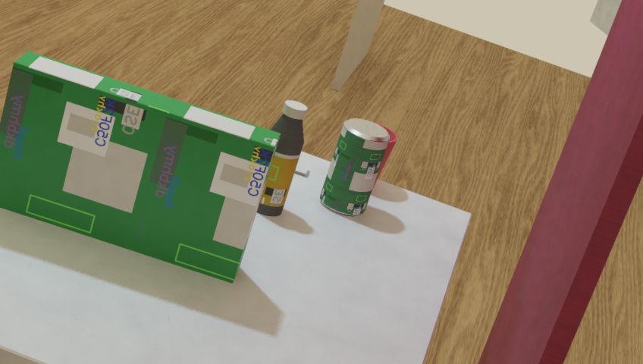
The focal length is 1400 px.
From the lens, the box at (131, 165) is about 1.61 meters away.
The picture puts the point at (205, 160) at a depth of 1.60 meters.
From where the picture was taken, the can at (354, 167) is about 1.89 meters away.
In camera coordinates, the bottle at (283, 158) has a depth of 1.82 meters.
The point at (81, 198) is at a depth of 1.63 meters.
